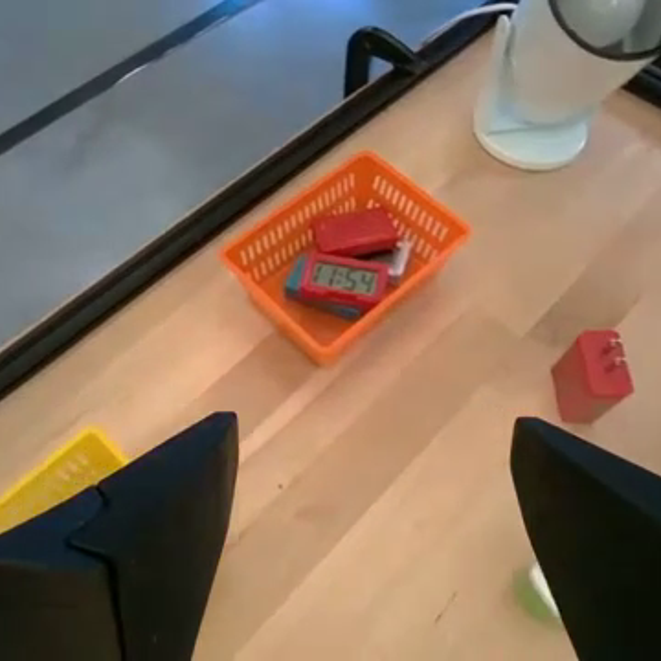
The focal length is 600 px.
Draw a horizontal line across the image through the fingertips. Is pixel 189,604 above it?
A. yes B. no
B

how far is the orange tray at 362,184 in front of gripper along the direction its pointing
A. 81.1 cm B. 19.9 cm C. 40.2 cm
C

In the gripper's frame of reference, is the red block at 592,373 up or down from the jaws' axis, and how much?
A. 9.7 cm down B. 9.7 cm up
A

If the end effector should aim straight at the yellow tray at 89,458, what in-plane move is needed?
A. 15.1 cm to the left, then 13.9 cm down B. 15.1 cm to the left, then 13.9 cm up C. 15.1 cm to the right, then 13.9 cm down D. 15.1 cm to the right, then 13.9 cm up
A

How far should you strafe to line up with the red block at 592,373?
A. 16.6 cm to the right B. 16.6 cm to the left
A

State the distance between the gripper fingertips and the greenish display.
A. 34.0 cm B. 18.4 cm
A

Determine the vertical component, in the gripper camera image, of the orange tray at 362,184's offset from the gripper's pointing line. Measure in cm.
0.6 cm up

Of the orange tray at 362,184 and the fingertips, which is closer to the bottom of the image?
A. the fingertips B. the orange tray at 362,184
A

